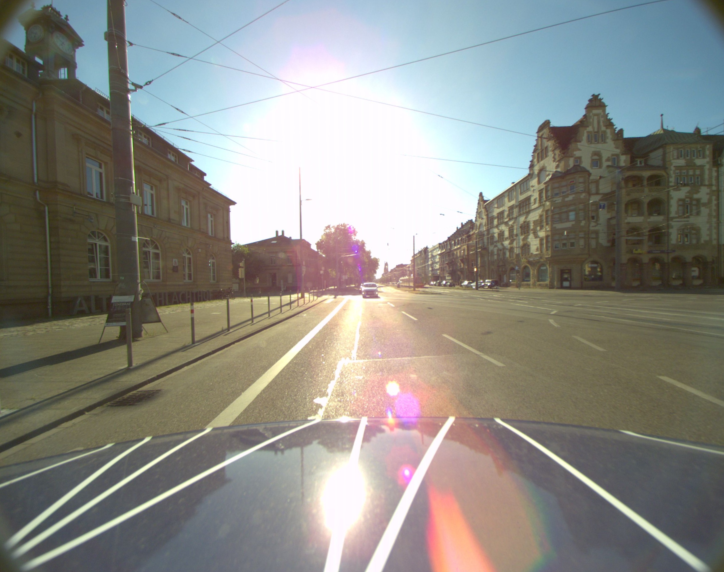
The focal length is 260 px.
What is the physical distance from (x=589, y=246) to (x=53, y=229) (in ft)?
162

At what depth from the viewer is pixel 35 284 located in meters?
11.6

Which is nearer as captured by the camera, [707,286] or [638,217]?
[707,286]

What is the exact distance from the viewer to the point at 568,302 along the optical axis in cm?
1772

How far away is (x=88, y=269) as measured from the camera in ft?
44.5

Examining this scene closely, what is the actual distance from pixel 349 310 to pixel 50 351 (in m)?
11.7

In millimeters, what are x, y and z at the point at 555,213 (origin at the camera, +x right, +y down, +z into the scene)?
(26431, -9890, 35183)

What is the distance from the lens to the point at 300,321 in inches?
469

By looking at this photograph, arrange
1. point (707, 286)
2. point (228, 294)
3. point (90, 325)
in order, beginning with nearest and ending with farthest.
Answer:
point (90, 325) < point (228, 294) < point (707, 286)

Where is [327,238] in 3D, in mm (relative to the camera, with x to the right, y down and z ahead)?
(-8902, -12096, 65953)

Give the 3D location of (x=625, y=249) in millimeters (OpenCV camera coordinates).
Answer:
(32925, -4508, 32061)

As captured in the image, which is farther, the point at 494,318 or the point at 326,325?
the point at 494,318

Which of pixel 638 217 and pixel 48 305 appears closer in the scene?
pixel 48 305

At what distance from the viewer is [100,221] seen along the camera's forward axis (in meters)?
13.9

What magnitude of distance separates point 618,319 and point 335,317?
11819 mm

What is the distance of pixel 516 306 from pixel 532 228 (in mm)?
32452

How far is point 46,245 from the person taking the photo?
12.0 m

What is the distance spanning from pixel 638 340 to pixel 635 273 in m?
40.5

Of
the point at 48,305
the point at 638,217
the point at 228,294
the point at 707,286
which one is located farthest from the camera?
the point at 638,217

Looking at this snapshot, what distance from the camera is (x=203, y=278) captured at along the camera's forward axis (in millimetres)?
22202

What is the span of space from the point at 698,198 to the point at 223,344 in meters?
53.1

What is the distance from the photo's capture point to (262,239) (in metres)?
61.7

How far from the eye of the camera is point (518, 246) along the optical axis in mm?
45141
